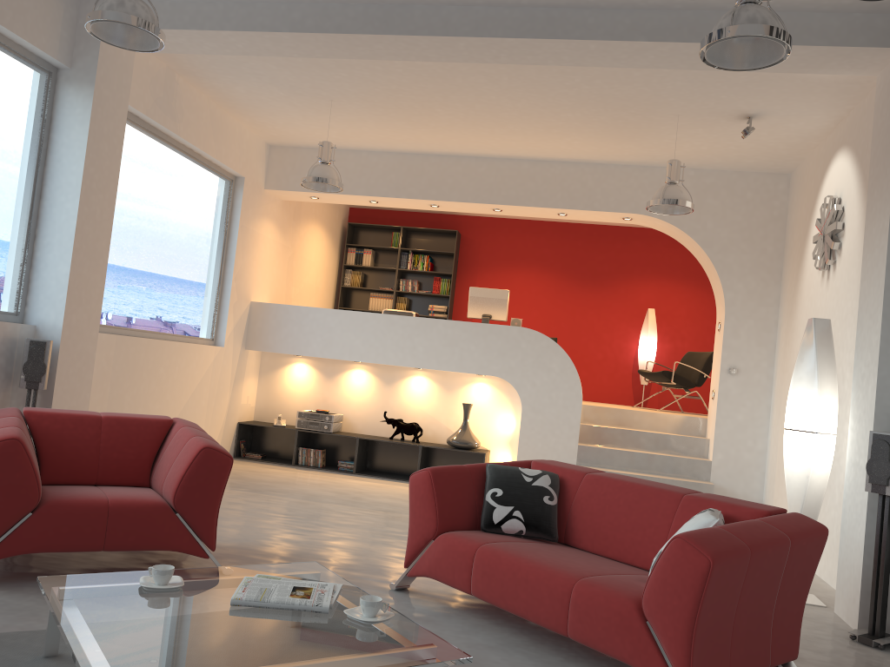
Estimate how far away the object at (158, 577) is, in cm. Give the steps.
Edges: (139, 579), (183, 579)
Real span ≈ 16.0 cm
Span in the image = 183 - 139 = 44 px
Focal length ≈ 770 px
Depth = focal length * real span / span in the image = 770 * 16.0 / 44 = 280.0 cm
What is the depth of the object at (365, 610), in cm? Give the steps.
Edges: (345, 613), (393, 613)
Real span ≈ 17.0 cm
Span in the image = 393 - 345 = 48 px
Depth = focal length * real span / span in the image = 770 * 17.0 / 48 = 272.7 cm
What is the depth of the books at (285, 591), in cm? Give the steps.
Edges: (236, 589), (337, 596)
Real span ≈ 37.1 cm
Span in the image = sqrt((337 - 236)^2 + (596 - 589)^2) = 101 px
Depth = focal length * real span / span in the image = 770 * 37.1 / 101 = 282.8 cm
